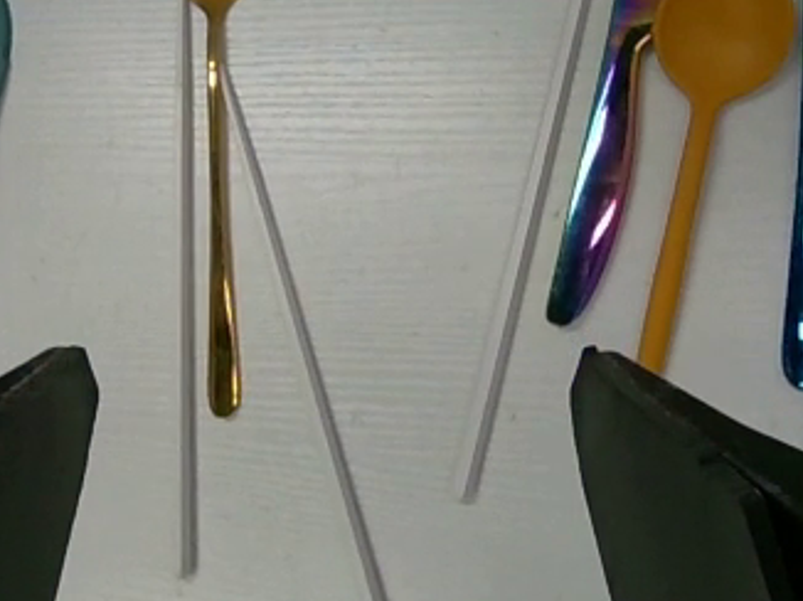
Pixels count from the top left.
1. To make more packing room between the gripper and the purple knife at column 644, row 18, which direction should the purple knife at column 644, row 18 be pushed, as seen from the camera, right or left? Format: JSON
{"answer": "right"}
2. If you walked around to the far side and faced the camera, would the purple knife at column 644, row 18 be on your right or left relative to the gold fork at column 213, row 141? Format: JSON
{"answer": "left"}
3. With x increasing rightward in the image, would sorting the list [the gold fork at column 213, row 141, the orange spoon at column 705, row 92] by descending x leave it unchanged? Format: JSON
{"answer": "no"}
